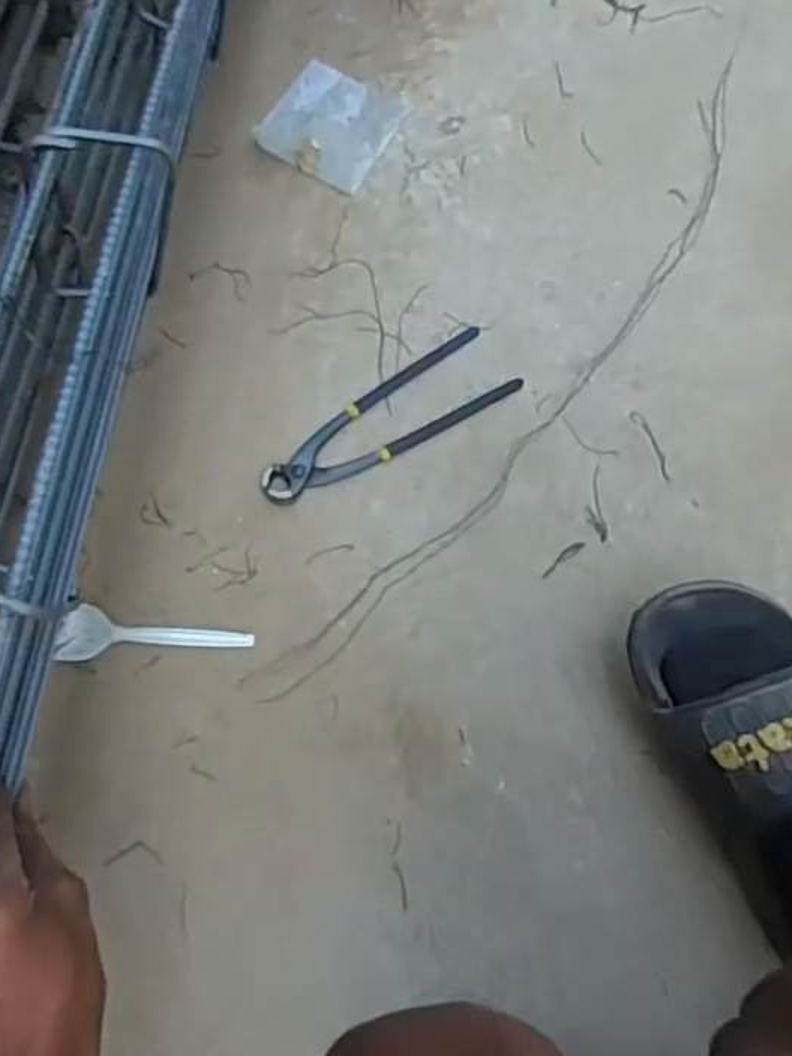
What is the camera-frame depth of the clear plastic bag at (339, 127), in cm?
75.5
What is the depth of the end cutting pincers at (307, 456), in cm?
66.6
